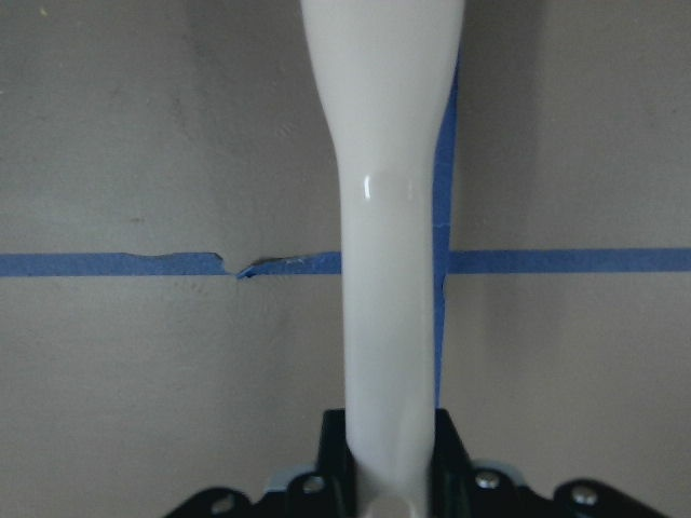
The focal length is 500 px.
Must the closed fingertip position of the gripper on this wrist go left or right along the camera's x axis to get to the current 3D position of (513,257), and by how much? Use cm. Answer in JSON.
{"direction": "right", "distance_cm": 5.2}

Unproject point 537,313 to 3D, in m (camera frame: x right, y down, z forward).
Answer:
(0.077, 0.021, 0.202)

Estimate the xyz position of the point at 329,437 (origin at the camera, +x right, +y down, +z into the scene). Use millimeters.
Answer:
(-5, 49, 138)

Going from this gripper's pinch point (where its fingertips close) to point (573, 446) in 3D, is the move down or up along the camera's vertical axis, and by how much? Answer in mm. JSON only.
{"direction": "down", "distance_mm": 27}

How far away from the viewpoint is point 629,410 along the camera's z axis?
0.721 feet

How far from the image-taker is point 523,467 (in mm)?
234

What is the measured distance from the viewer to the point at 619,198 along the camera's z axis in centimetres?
18.3

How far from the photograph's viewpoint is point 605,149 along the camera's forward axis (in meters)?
0.18

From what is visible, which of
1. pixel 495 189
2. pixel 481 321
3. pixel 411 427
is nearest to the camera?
pixel 411 427

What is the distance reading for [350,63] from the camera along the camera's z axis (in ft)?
0.38

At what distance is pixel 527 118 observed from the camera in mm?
173

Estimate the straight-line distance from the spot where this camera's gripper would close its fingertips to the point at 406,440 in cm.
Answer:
3.7

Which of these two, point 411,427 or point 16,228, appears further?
point 16,228

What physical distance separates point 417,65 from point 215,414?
17.8cm

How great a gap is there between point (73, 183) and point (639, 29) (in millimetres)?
203

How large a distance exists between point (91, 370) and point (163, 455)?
5.4 centimetres

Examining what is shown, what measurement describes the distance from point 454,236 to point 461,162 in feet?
0.09

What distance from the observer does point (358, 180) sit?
0.12 meters

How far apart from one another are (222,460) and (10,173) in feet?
0.50

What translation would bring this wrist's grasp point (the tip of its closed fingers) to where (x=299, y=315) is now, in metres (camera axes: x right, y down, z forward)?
(-0.032, -0.035, 0.046)

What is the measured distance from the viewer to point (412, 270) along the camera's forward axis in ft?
0.40

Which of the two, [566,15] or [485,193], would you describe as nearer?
[566,15]

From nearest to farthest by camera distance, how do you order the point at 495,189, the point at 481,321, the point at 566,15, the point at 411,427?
the point at 411,427 < the point at 566,15 < the point at 495,189 < the point at 481,321

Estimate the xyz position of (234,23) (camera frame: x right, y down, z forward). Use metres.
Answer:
(-0.037, -0.078, 0.164)

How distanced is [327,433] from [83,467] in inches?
6.62

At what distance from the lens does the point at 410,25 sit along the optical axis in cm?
11.3

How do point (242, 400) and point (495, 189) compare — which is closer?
point (495, 189)
